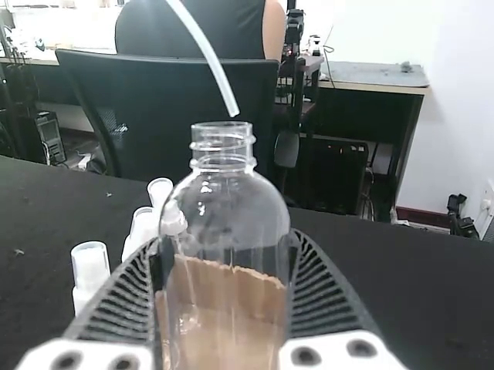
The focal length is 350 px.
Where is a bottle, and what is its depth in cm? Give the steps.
Location: (225, 277)
Edge pixels: (160, 245), (286, 245)
Size in pixels = 286 - 160 = 126 px
Actual size ≈ 4.1 cm
Depth = focal length * actual size / size in pixels = 350 * 4.1 / 126 = 11.4 cm
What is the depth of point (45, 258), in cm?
39.9
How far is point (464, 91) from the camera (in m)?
1.296
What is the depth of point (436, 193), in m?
1.493
